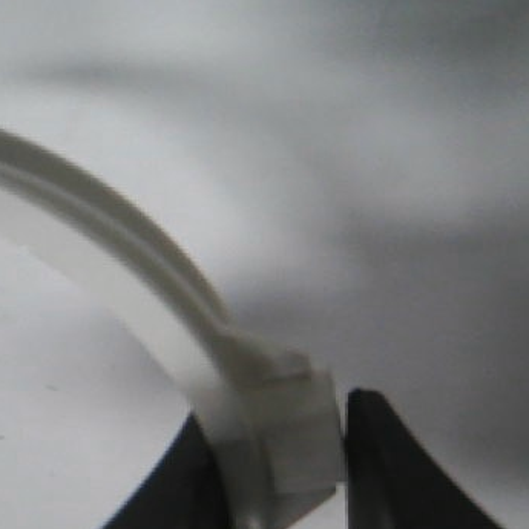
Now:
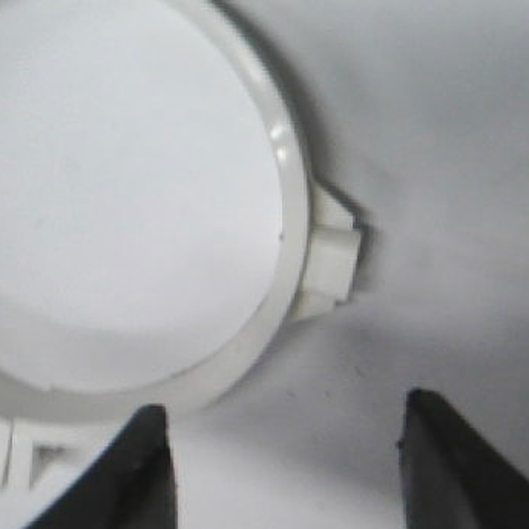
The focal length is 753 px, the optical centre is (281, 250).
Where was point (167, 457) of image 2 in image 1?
on the gripper
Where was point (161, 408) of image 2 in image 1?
on the gripper
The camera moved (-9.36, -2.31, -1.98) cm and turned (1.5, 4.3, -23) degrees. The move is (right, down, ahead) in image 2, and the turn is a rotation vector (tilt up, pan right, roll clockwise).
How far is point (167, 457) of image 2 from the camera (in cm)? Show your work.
Same point in image 1: it moves with the camera, so can't triangulate
Depth ≈ 10.0 cm
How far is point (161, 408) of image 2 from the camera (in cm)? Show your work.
Same point in image 1: it moves with the camera, so can't triangulate
Depth ≈ 11.1 cm
